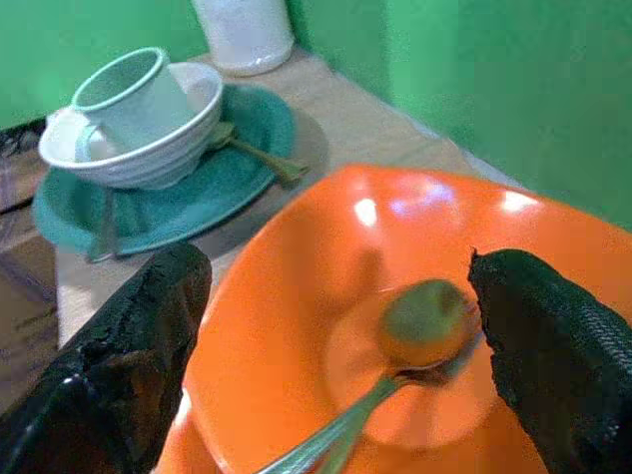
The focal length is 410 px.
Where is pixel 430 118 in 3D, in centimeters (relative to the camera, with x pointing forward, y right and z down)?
(32.4, 9.1, -9.5)

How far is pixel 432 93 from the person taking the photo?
12.13 inches

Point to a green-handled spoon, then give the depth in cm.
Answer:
(395, 363), 20.1 cm

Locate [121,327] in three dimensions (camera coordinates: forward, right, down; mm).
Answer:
(65, -31, 15)

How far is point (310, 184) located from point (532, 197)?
0.524ft

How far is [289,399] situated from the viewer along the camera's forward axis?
18.2 centimetres

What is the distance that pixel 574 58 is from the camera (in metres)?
0.200

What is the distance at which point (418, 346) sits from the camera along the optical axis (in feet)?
0.653

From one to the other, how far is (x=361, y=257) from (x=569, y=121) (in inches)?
5.24

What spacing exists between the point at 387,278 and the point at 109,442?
0.582 feet

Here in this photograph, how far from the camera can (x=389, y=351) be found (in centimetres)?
20.4

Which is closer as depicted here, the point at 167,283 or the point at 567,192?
the point at 167,283

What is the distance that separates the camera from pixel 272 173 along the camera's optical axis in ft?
0.963

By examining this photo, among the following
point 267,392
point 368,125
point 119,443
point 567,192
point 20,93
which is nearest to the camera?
point 119,443

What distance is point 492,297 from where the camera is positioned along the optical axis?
90 mm

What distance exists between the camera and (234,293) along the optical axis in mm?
194

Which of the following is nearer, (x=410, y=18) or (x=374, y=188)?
(x=374, y=188)

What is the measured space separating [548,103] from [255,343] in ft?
0.663
